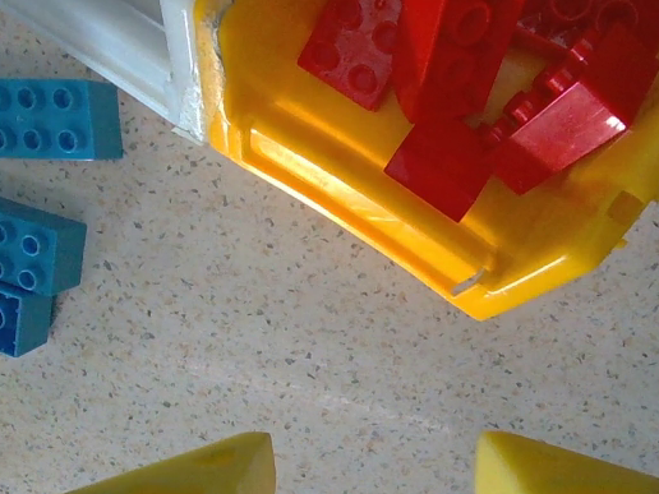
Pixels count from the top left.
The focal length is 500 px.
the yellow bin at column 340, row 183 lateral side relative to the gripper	left
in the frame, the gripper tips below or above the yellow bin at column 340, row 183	below
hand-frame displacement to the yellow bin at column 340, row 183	left: 1.0 cm, up: 2.5 cm, forward: 9.3 cm
